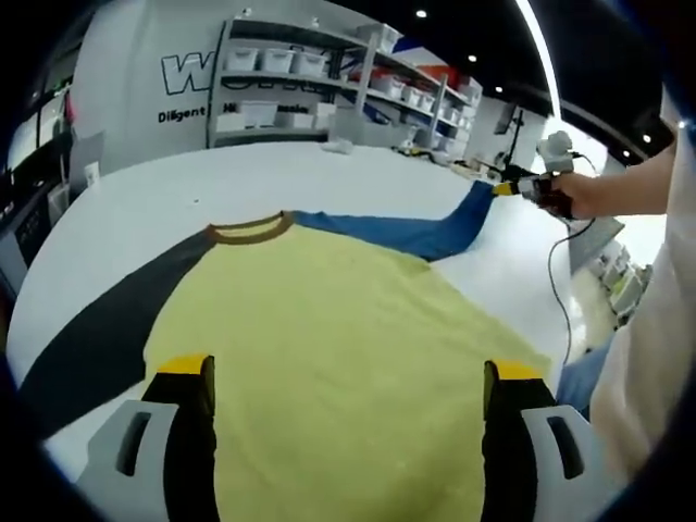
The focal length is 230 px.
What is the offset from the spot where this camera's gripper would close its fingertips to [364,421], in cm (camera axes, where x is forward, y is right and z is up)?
(1.6, 1.1, -6.8)

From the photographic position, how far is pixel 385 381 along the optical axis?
0.561 feet

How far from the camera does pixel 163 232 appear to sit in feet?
0.869

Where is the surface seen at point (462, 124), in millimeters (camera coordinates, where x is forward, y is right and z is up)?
(3599, 2165, 2681)

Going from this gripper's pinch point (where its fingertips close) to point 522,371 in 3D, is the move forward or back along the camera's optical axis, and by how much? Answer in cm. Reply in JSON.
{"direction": "back", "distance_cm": 5.0}

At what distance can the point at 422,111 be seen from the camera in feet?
9.118

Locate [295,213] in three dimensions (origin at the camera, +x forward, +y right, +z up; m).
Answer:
(0.363, -0.093, 0.077)

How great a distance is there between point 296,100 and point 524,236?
2.759m

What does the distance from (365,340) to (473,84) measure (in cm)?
552.1

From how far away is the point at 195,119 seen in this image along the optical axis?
1632 millimetres

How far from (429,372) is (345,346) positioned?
0.262ft

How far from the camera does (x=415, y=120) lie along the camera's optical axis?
10.970ft

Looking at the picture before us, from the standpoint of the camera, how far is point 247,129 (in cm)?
162.8

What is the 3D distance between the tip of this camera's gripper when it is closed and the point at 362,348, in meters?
0.076

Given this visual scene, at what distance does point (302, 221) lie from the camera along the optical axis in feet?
1.148

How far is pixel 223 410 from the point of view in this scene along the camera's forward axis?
12.1cm

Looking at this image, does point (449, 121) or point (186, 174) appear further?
point (449, 121)

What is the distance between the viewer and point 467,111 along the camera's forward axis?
3.601 meters

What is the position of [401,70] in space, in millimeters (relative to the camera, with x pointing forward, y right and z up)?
(2347, 682, 2648)

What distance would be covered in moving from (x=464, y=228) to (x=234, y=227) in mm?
400

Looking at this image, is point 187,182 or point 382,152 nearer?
point 187,182

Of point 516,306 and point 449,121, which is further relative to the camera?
point 449,121

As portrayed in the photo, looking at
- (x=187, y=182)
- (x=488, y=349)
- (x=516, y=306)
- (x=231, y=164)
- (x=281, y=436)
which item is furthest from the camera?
(x=231, y=164)

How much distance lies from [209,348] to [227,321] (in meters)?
0.033

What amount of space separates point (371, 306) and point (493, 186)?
348 mm

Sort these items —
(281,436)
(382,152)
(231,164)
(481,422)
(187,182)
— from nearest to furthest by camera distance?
1. (281,436)
2. (481,422)
3. (187,182)
4. (231,164)
5. (382,152)

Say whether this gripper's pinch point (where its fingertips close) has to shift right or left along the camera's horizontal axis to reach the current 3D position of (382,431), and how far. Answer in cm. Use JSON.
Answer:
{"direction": "right", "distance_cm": 2.4}
